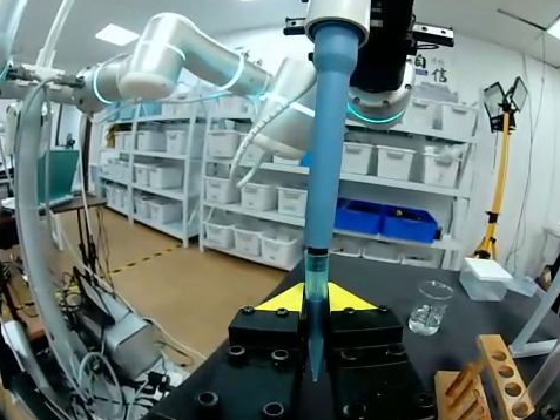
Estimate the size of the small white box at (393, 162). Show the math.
Real span ≈ 24.9 cm
Endpoints: (378, 161), (411, 165)
Span in pixels = √((411 - 378)² + (165 - 161)²) = 33 px
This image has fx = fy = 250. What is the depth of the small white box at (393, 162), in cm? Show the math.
Distance from the camera = focal length · real span / span in pixels = 250 · 24.9 / 33 = 188.6 cm
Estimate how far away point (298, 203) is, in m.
2.025
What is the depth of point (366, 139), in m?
2.199
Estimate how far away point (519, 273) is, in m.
1.916
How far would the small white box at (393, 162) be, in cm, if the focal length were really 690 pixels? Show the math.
Distance from the camera = focal length · real span / span in pixels = 690 · 24.9 / 33 = 520.6 cm
